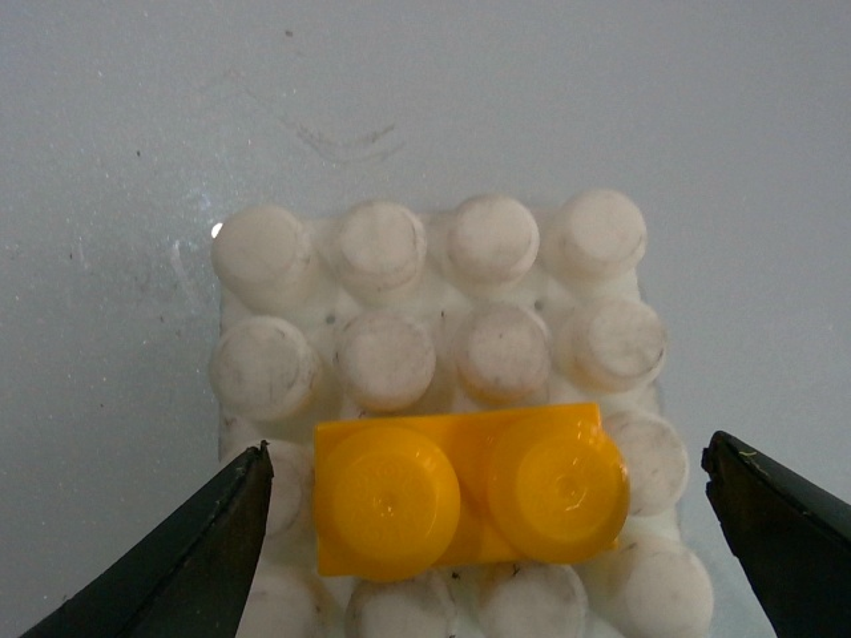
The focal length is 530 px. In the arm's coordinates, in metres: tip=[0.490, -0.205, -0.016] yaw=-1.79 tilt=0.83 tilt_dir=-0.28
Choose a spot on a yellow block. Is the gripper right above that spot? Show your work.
Yellow block: pixel (468, 488)
Spot straight below the gripper: (470, 439)
Gap right in the image ≈ 0.000 m
Gap up in the image ≈ -0.009 m
Image right, in the arm's axes = (cos(yaw), sin(yaw)) = (cos(-1.79), sin(-1.79)) = (-0.217, -0.976)
Image up, in the arm's axes = (-sin(yaw), cos(yaw)) = (0.976, -0.217)
Move = gap right × image right + gap up × image up = 0.000 × (-0.217, -0.976) + (-0.009) × (0.976, -0.217) = (-0.009, 0.002) m
Goal = tip + move = (0.490, -0.205) + (-0.009, 0.002) = (0.481, -0.203) m
Distance to move = √((-0.009)² + 0.002²) = 0.009 m
Lined up (within 0.02 m)? 0.009 < 0.02, so yes
